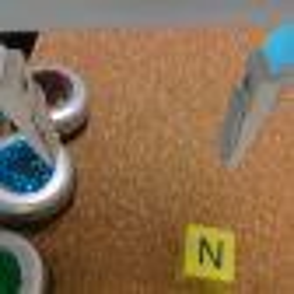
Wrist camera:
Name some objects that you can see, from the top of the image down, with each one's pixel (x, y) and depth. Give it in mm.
1. round silver tin: [71, 113]; 300 mm
2. round silver tin: [15, 208]; 254 mm
3. yellow letter cube: [204, 253]; 256 mm
4. round silver tin: [33, 267]; 238 mm

